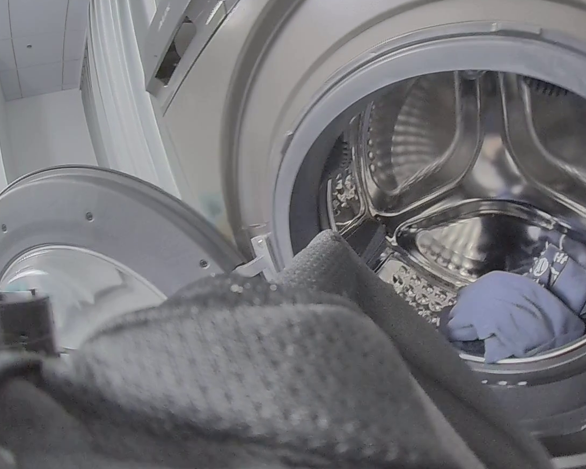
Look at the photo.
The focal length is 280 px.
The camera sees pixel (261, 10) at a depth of 14.9 centimeters.
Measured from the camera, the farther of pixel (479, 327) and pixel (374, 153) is pixel (374, 153).
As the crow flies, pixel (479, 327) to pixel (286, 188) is 23.9 centimeters.
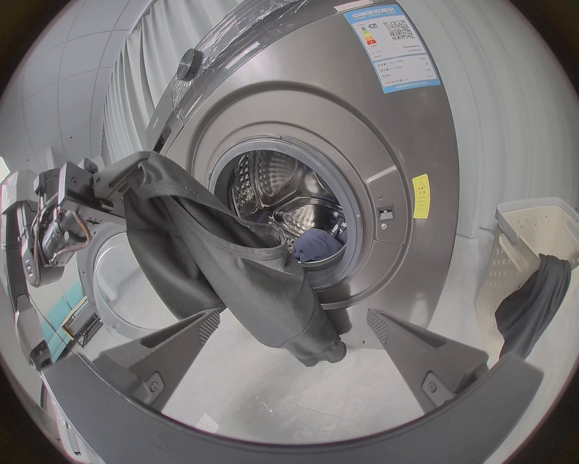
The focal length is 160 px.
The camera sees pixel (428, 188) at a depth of 13.8 centimeters.
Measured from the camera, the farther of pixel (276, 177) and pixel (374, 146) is pixel (276, 177).
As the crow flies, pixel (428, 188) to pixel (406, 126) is 7.3 centimeters.
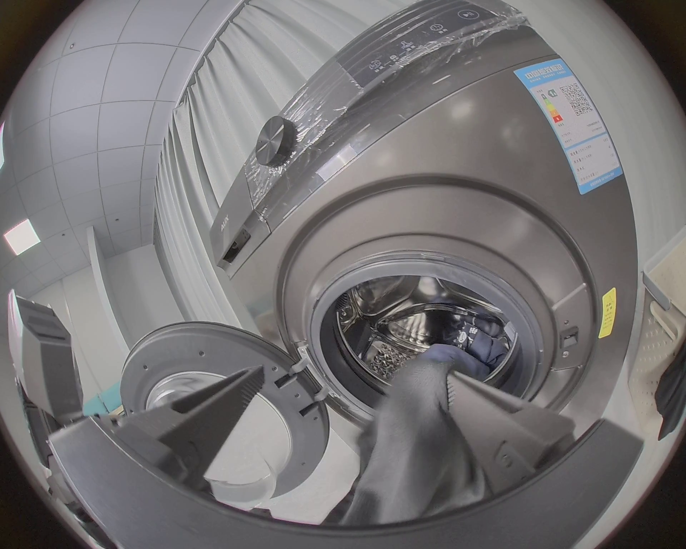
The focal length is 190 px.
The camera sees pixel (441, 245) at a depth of 15.3 centimeters.
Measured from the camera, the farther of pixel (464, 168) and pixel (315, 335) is pixel (315, 335).
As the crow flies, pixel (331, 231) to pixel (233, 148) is 115.4 centimeters.
